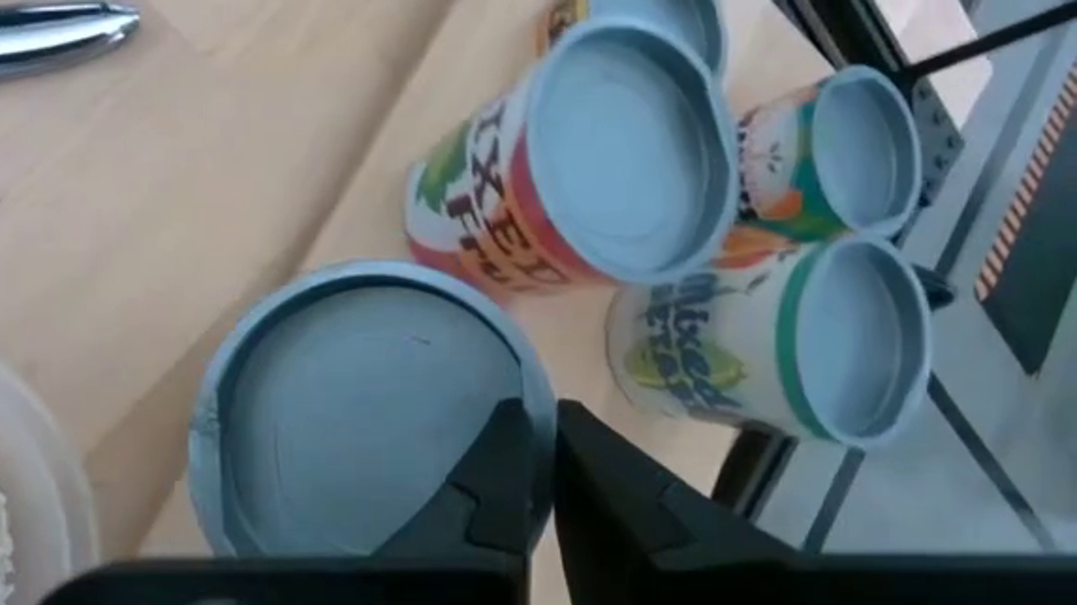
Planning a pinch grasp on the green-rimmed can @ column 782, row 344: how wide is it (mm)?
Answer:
52 millimeters
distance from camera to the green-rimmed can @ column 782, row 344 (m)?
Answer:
0.171 meters
